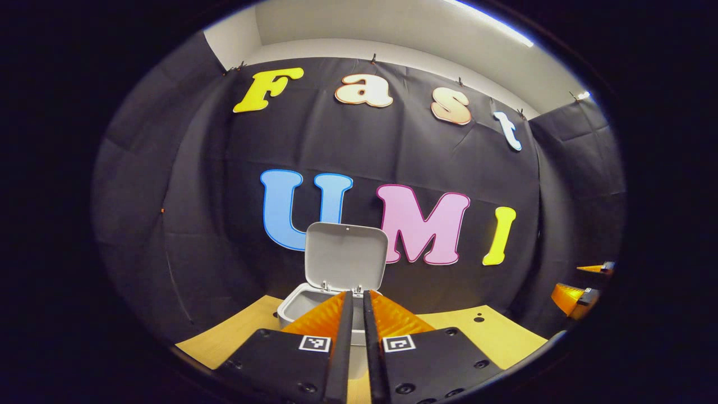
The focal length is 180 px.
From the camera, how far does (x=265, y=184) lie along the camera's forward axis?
1.888 ft

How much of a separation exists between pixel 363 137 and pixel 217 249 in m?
0.823

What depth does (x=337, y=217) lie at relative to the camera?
1.938ft

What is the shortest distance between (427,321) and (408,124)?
935 millimetres

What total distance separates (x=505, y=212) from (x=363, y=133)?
69.7 centimetres

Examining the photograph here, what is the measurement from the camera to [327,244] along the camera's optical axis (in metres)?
0.410

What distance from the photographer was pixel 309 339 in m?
0.060

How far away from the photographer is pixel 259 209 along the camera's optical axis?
58.8 centimetres

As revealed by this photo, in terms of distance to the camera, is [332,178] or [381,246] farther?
[332,178]

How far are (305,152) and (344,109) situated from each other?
23.9 centimetres

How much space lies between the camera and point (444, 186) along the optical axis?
1.920ft

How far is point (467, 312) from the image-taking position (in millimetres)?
640

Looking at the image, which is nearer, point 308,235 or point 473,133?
point 308,235

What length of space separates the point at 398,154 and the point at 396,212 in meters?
0.226

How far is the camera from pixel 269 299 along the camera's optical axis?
64.6 cm

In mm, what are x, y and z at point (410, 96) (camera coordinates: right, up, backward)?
(208, 507, -576)

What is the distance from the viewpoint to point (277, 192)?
57.8 cm

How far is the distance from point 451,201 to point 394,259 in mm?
314

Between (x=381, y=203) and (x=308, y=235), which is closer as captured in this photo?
(x=308, y=235)

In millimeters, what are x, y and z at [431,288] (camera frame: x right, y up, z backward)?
(296, -381, -630)

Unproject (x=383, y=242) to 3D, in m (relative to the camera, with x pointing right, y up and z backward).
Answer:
(0.057, -0.092, -0.405)
